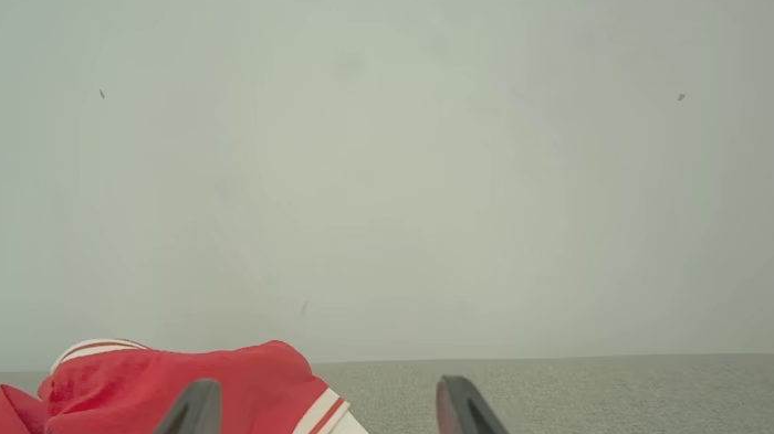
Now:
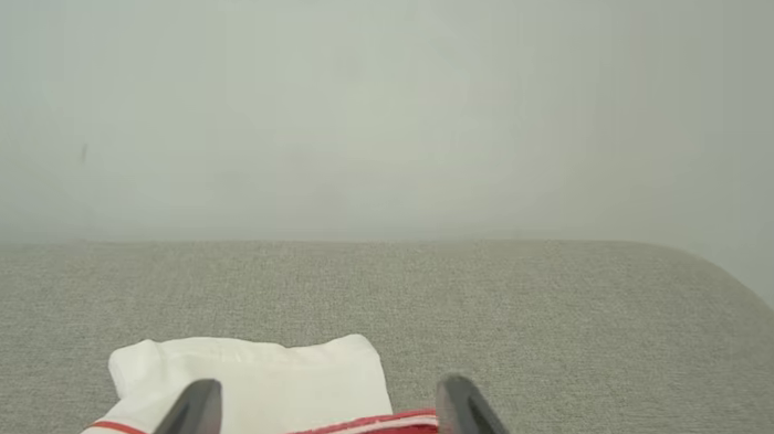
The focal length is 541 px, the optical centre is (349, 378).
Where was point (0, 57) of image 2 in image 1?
[271, 241]
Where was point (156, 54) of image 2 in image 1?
[376, 234]
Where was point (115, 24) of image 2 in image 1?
[351, 217]
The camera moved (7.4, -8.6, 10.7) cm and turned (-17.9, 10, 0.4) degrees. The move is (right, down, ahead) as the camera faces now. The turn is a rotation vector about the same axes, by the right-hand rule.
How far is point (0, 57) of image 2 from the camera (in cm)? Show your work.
Match in image 1: (271, 241)
Lens distortion: too large to triangulate
Depth ≈ 38.8 cm
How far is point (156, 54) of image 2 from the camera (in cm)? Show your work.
Match in image 1: (376, 234)
Lens distortion: small
Corrected for the turn = (376, 234) rotated by (17.9, -10, -0.4) degrees = (275, 27)
Shift in x = 275 - 156 = 119 px
Pixels from centre = 275 - 349 = -74 px
Depth = (focal length × move right - pixels from centre × move ahead) / shift = (541 × 7.4 - (-74) × 10.7) / 119 = (4003.4 - (-791.8)) / 119 = 4795.2 / 119 = 40.3 cm
